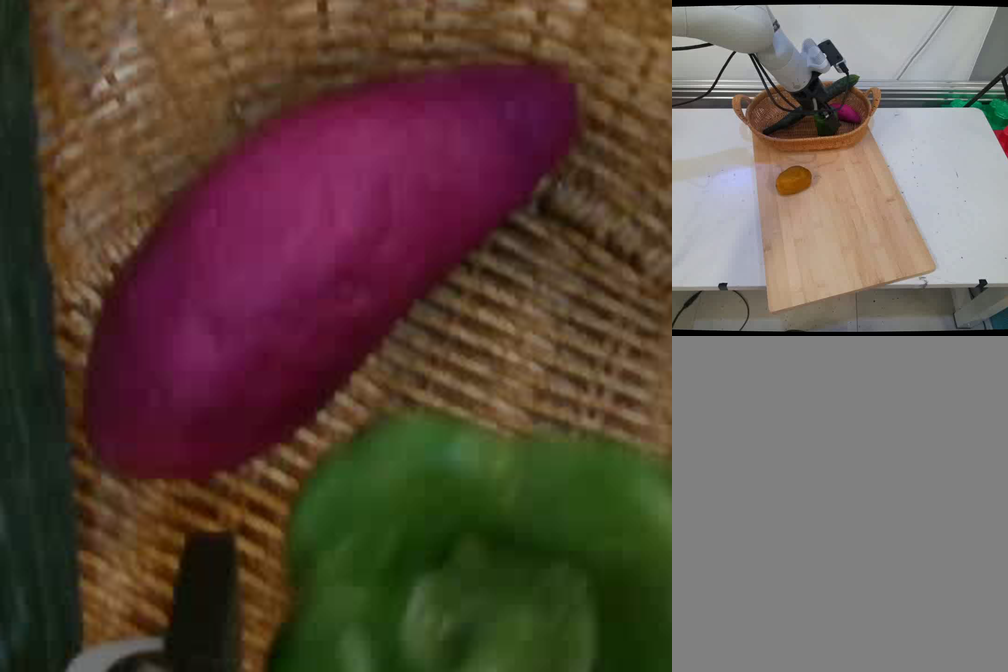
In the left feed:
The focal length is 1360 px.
closest to cam between the point at x=19, y=412 and the green pepper at pixel x=506, y=605? -> The green pepper at pixel x=506, y=605.
In this image, is the point at x=482, y=666 over 43 cm away from the camera? -> No.
Estimate the camera's range to the point at x=174, y=495. Answer in cm. -> About 28.4 cm.
What's the depth to the point at x=137, y=288? Answer in cm. -> About 25.2 cm.
Along the viewing direction, how far away is the point at x=634, y=356? Answer in cm. -> About 26.9 cm.
